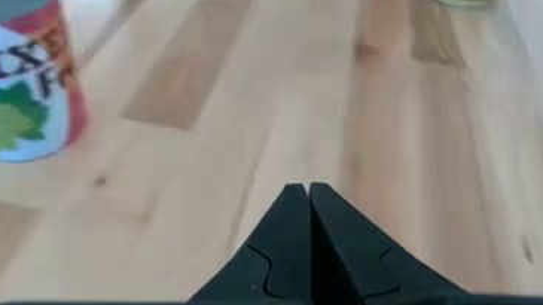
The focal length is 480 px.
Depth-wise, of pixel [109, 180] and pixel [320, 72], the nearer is pixel [109, 180].
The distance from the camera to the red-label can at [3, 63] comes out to 21.3 cm.
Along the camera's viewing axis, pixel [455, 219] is 24.9 cm out.
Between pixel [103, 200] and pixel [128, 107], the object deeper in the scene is pixel [128, 107].
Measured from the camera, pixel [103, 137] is 27.5 cm away.
